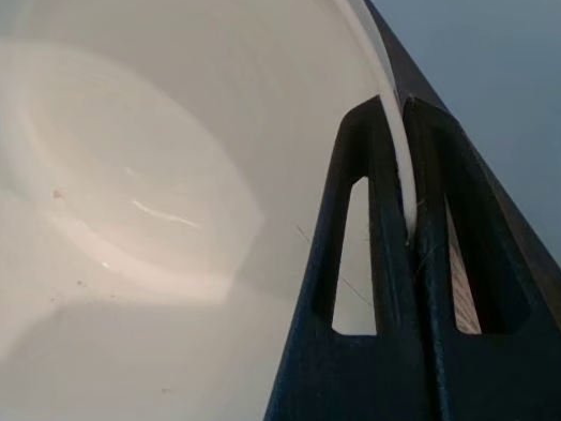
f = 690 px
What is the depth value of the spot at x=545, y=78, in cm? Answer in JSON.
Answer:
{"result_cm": 46.8}
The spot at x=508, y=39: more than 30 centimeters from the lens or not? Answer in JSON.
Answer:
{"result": true}
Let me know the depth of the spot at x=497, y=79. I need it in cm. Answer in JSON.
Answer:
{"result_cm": 53.9}
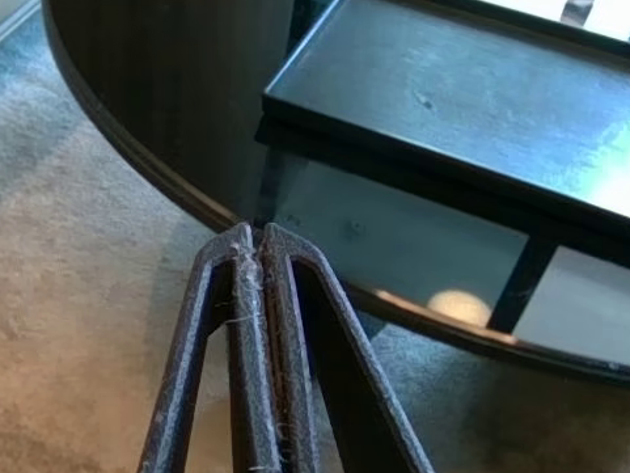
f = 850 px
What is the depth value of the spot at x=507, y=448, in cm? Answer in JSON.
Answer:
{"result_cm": 103.6}
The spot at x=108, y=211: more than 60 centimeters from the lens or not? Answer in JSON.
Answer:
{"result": true}
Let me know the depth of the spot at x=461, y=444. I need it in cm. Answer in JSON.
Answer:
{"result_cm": 103.3}
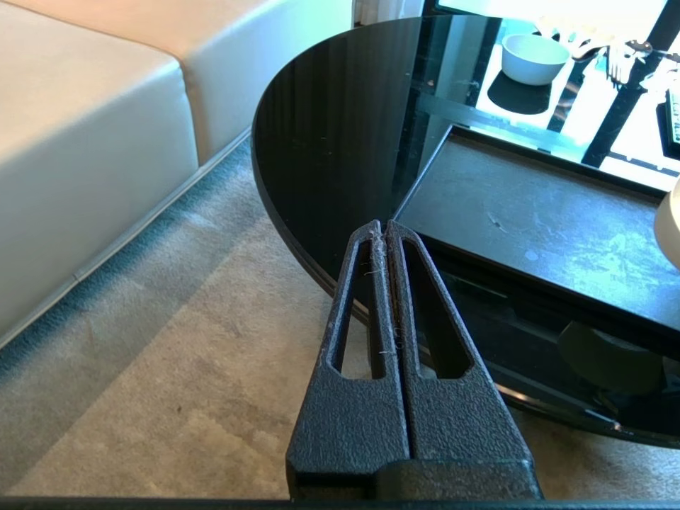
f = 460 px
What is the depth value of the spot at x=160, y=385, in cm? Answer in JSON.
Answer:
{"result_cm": 86.3}
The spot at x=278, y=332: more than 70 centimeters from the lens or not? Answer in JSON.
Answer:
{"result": true}
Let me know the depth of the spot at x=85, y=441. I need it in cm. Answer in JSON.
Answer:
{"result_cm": 78.3}
